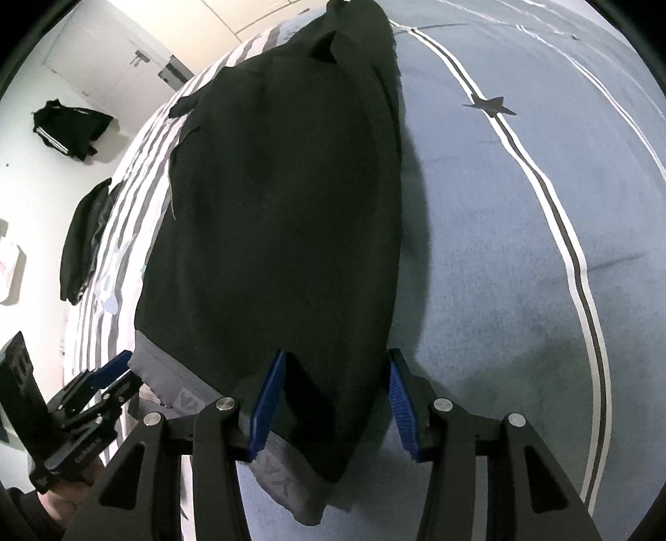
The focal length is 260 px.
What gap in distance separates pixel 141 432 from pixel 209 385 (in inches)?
3.61

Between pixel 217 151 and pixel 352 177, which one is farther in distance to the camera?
pixel 217 151

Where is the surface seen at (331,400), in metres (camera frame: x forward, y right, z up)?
(0.118, 0.000, -0.053)

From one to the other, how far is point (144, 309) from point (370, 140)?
23.4 cm

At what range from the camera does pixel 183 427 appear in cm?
6.7

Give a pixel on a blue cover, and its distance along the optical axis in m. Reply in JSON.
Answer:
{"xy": [500, 250], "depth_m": 0.108}

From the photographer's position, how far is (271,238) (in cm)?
15.3

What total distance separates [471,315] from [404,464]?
77 millimetres

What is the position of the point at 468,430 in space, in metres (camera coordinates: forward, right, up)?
(0.061, 0.041, -0.041)

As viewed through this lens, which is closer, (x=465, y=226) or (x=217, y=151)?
(x=465, y=226)

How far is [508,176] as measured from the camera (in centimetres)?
11.1

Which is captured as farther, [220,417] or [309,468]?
[309,468]

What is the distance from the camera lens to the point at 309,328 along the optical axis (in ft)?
0.434

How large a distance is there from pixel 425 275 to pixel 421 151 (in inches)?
3.26

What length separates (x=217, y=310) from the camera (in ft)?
0.516

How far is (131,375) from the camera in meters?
0.157

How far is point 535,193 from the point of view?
10.2cm

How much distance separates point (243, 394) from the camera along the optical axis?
0.084 m
